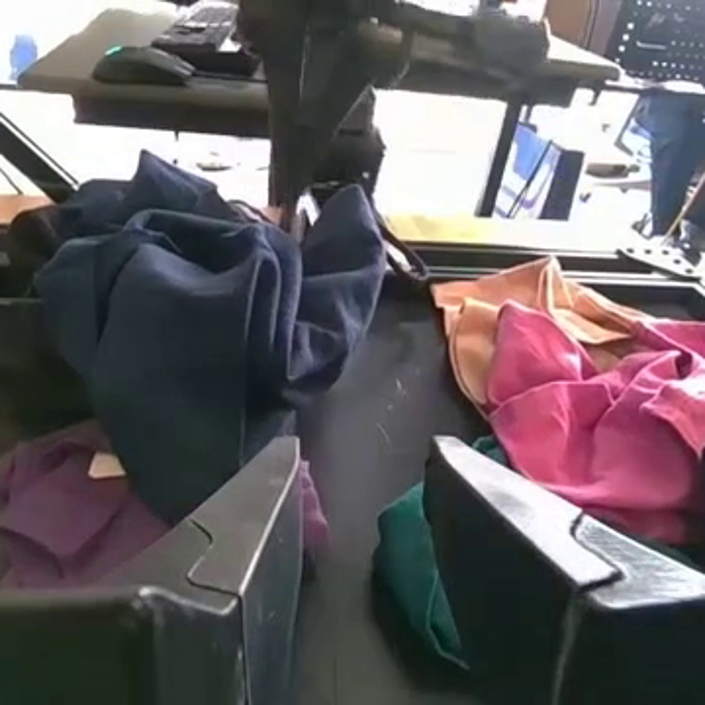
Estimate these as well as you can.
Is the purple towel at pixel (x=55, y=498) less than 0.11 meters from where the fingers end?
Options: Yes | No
No

